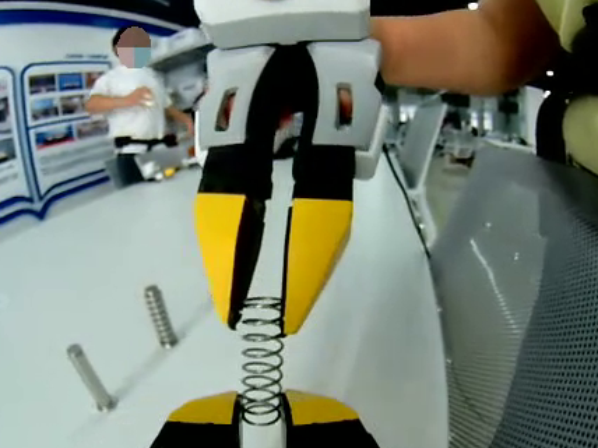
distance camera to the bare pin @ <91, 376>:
14 cm.
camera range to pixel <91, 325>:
24 cm.
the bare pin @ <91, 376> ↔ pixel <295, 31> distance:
23 cm.
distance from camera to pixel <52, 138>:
162 cm.
